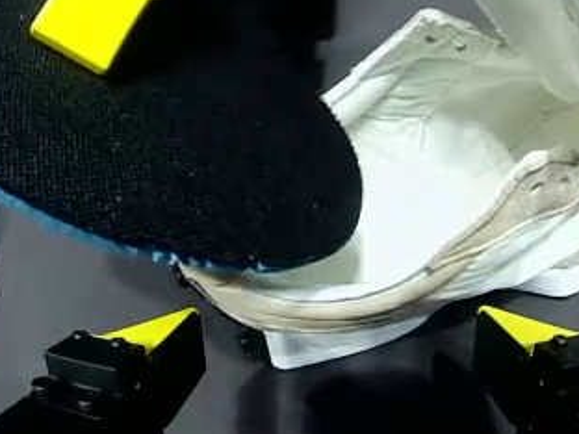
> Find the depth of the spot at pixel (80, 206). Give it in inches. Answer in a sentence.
Looking through the camera, the spot at pixel (80, 206) is about 2.5 in away.
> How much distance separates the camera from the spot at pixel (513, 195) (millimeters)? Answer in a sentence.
The estimated depth of the spot at pixel (513, 195) from the camera is 94 mm.
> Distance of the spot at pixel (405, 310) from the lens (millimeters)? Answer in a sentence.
Along the camera's viewing axis, the spot at pixel (405, 310) is 133 mm out.
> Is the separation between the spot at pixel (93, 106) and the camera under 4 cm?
no
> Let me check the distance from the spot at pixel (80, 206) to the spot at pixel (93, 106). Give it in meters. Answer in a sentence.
The segment joining the spot at pixel (80, 206) and the spot at pixel (93, 106) has a length of 0.023 m.
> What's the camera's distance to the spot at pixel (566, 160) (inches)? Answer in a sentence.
The spot at pixel (566, 160) sits 3.6 in from the camera.
